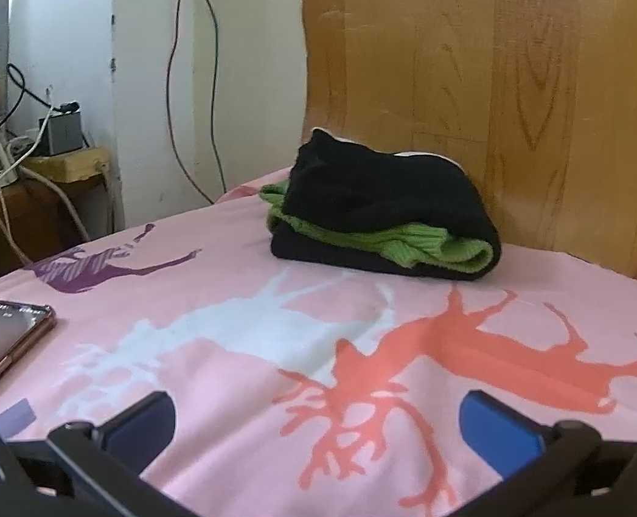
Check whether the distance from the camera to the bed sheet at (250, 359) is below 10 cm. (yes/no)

no

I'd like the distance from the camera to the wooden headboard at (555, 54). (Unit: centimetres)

It's roughly 36.3 cm from the lens.

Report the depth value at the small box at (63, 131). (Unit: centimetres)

It's 56.6 cm away.

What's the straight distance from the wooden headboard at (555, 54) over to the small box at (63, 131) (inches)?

They're about 24.8 in apart.

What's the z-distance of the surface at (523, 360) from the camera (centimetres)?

About 23.0 cm.

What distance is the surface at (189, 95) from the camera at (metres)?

Maybe 0.662 m.

